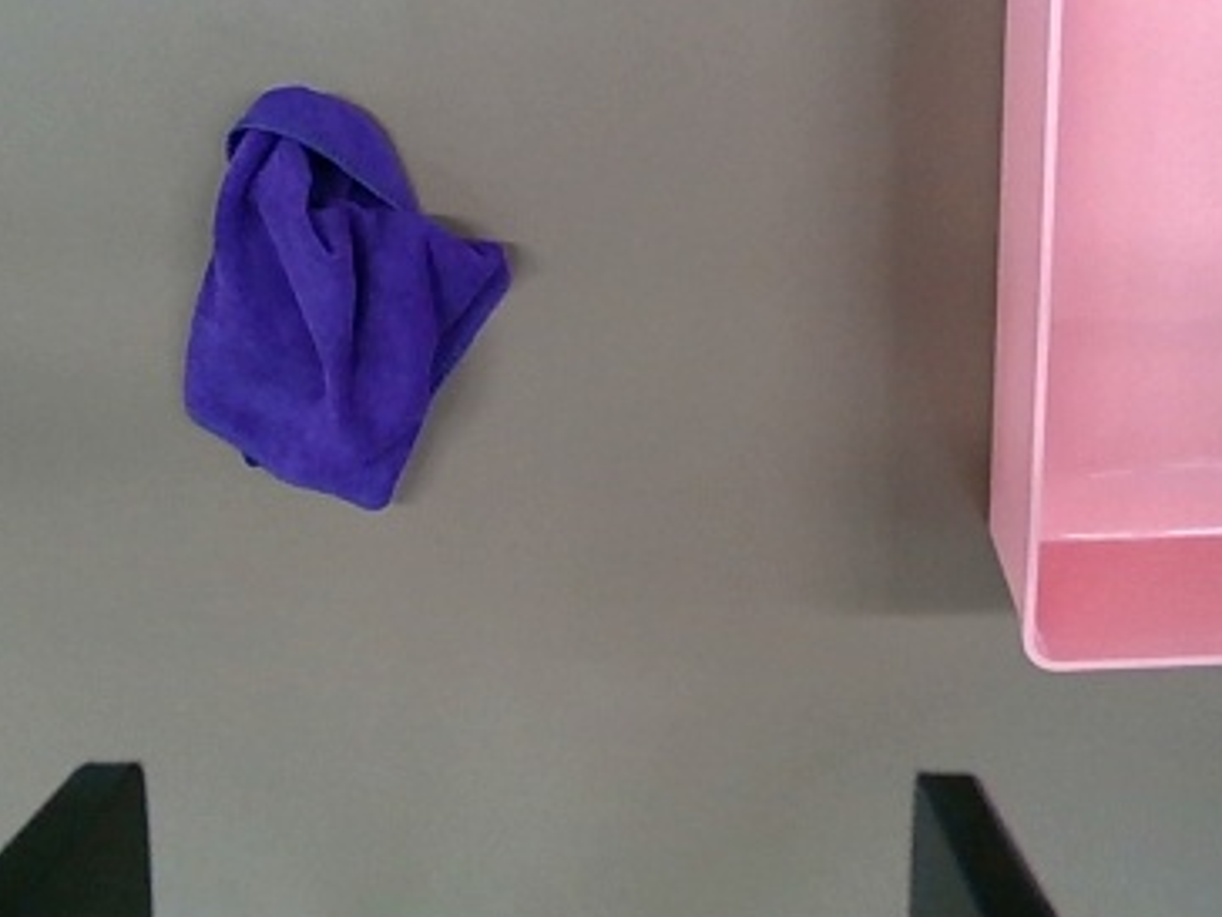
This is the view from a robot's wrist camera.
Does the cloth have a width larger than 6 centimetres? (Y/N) Y
